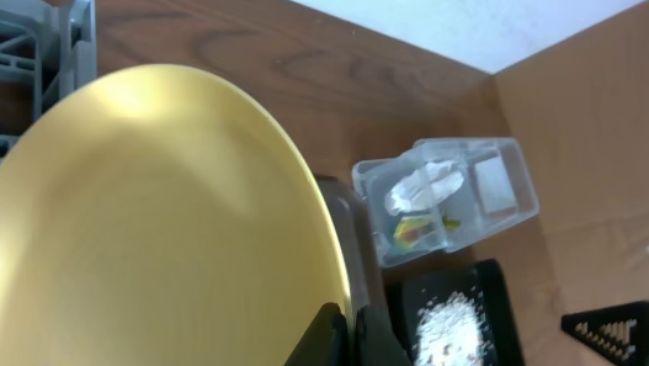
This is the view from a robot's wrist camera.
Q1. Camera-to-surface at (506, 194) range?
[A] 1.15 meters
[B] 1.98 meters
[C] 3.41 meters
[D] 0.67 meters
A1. D

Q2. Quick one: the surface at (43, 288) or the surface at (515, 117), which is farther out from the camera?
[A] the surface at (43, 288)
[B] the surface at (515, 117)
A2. B

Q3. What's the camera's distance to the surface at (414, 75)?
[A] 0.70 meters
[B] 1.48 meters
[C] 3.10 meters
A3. A

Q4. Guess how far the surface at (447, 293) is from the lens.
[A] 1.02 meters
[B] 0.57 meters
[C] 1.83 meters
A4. B

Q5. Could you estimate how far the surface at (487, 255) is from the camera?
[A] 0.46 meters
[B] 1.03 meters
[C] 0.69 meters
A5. C

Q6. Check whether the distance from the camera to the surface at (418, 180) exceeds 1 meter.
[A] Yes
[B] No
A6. B

